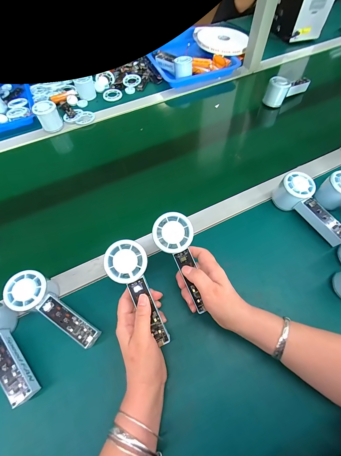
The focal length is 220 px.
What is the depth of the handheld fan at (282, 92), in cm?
62.6
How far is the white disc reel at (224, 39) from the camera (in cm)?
73.7
